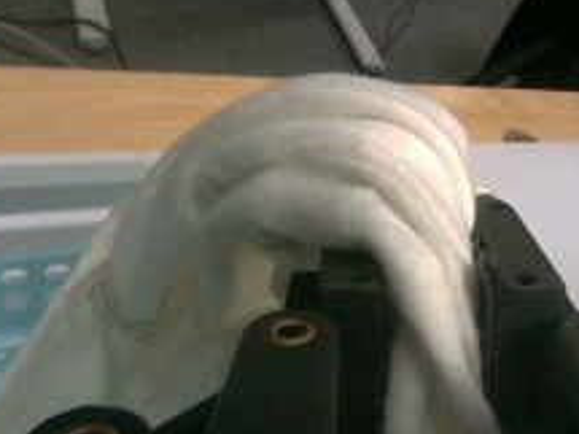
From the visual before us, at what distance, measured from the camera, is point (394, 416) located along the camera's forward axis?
82mm

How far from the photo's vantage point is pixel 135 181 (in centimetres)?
22.3

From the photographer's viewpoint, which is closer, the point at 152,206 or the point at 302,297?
the point at 302,297

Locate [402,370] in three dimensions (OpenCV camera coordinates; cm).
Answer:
(1.7, 2.2, 8.4)

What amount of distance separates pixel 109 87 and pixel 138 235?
1.016ft

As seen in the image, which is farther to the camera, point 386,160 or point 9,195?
point 9,195

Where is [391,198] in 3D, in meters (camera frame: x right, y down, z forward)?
(0.016, -0.003, 0.090)

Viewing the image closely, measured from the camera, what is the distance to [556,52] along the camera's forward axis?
1481mm

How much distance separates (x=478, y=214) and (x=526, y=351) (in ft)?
0.092

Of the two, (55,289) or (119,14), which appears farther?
(119,14)

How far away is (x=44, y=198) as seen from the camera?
0.701ft

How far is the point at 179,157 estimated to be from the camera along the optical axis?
0.375ft

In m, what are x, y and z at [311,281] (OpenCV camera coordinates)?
(0.004, 0.010, 0.091)

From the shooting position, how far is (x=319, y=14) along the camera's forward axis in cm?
178.8

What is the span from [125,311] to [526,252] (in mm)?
87

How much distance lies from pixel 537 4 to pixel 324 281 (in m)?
1.597

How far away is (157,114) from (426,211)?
0.338m

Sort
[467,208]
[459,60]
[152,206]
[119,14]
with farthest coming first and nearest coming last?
1. [459,60]
2. [119,14]
3. [152,206]
4. [467,208]

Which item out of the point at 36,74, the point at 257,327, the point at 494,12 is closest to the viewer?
the point at 257,327

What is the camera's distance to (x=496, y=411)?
80mm

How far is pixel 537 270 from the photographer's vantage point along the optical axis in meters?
0.080

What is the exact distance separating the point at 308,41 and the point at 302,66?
12.9cm

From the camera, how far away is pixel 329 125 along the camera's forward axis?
0.321 feet
